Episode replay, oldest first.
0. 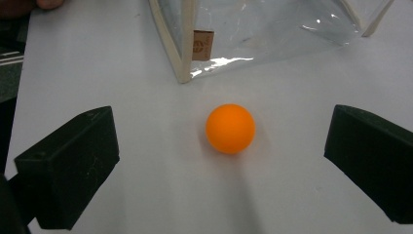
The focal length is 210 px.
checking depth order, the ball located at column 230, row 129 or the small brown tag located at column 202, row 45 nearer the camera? ball
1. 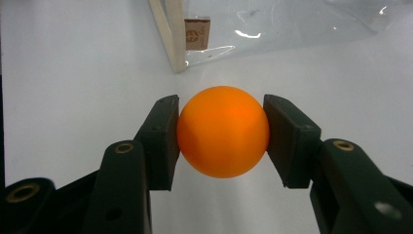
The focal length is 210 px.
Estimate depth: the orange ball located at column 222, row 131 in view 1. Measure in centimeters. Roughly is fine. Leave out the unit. 9
